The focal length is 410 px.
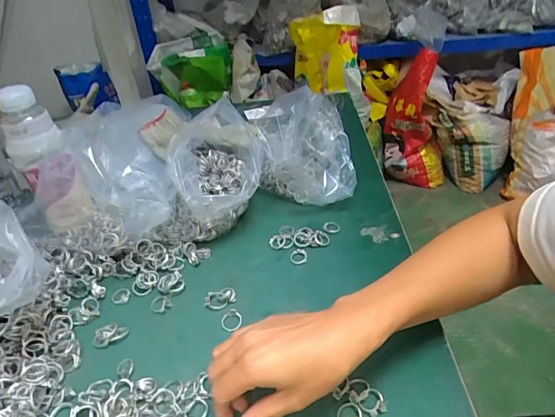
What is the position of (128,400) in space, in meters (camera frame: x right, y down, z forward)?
(-0.131, 0.169, 0.358)

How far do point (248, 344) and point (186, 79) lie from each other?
5.659ft

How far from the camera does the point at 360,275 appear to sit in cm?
46.2

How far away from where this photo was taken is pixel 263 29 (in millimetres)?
2095

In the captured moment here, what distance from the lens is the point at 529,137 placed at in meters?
1.651

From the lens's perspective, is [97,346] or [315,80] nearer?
[97,346]

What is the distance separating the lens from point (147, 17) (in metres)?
2.055

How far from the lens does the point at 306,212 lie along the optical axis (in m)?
0.557

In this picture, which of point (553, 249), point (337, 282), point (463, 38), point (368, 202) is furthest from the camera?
point (463, 38)

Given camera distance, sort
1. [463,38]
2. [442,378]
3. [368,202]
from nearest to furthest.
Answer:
[442,378]
[368,202]
[463,38]

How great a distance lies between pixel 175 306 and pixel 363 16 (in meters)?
1.600

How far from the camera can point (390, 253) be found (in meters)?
0.486

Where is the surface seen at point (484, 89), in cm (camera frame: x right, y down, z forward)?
(98.1, -56.4, 192.6)

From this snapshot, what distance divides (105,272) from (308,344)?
1.013 feet

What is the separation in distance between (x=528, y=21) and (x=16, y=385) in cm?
210.4

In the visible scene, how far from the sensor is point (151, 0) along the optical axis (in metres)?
1.926

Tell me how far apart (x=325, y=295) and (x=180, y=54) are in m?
1.596

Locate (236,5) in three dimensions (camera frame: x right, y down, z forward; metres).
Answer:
(-0.185, -0.910, 1.821)

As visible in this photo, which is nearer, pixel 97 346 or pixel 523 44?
pixel 97 346

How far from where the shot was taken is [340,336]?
290 millimetres

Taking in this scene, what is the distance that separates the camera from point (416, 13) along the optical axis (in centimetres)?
178.0

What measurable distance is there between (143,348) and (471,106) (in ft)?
5.756

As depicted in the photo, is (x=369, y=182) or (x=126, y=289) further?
(x=369, y=182)
